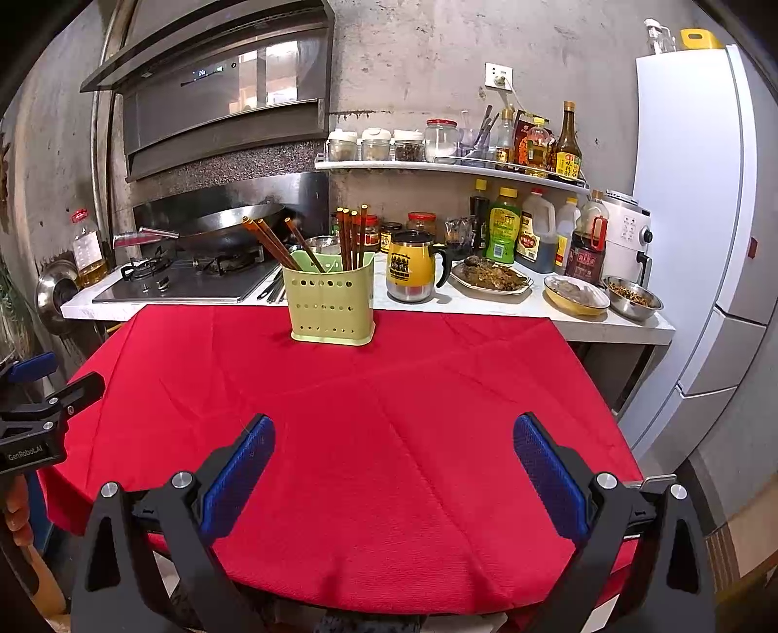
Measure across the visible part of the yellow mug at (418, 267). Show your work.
Physical size ≈ 14.6 cm
Edges: (416, 301), (421, 231)
Size in pixels = √((421 - 416)² + (301 - 231)²) = 70 px
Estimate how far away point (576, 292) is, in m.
0.632
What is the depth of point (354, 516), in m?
0.249
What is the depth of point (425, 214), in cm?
82.9
